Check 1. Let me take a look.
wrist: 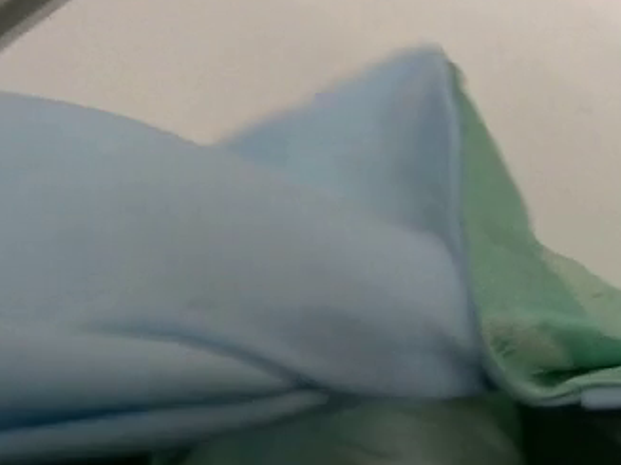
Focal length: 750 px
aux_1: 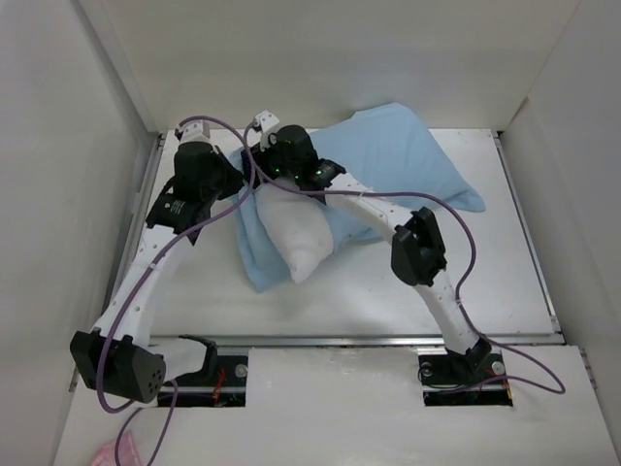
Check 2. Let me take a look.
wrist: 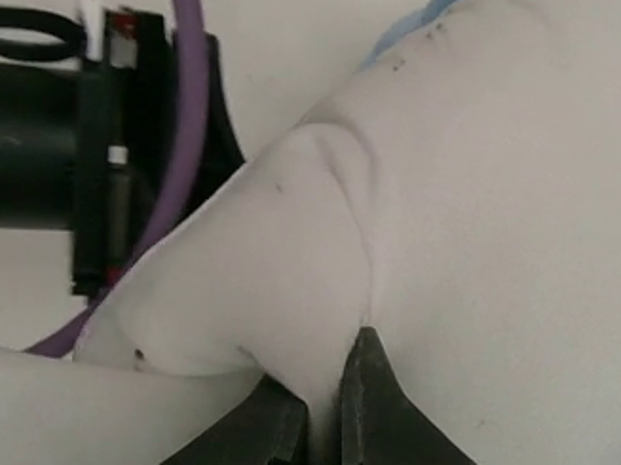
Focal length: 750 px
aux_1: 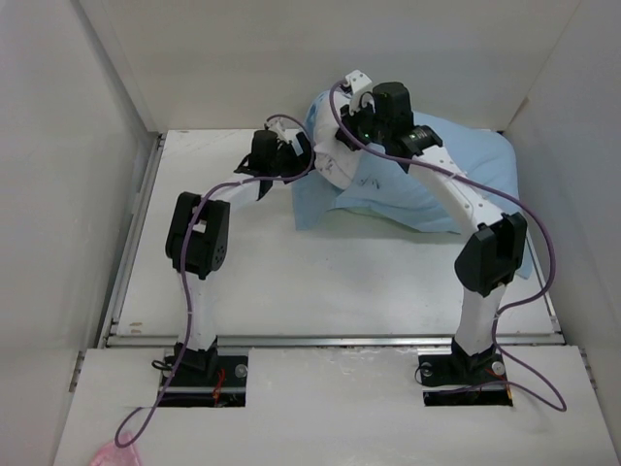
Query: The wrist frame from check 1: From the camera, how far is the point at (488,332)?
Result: ~11.2 cm.
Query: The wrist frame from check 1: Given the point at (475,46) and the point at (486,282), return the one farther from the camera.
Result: The point at (475,46).
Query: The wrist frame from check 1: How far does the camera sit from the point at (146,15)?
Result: ~44.3 cm.
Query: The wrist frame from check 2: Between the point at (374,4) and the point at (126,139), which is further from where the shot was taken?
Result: The point at (374,4).
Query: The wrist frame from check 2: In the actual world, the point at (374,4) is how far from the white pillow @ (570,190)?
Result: ~36.3 cm.
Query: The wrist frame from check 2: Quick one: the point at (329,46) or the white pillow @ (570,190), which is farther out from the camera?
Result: The point at (329,46).
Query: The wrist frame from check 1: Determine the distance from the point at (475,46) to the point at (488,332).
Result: ~30.3 cm.
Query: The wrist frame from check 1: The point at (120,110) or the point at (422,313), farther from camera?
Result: The point at (120,110).
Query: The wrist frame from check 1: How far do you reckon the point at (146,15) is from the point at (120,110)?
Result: ~6.3 cm.
